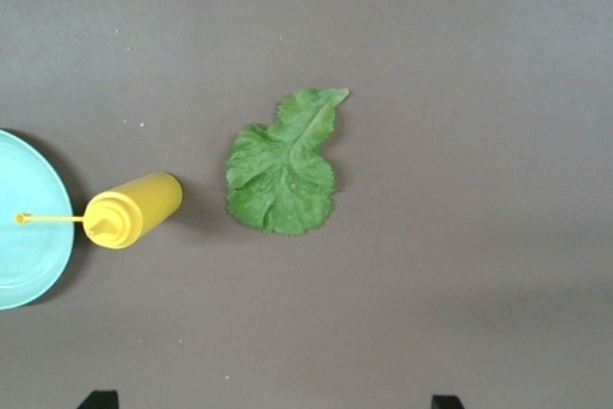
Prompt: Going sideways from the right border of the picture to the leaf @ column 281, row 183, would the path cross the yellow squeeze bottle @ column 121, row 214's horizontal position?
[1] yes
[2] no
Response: [2]

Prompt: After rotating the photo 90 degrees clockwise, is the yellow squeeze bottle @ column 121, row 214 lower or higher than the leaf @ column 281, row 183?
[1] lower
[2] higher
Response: [2]

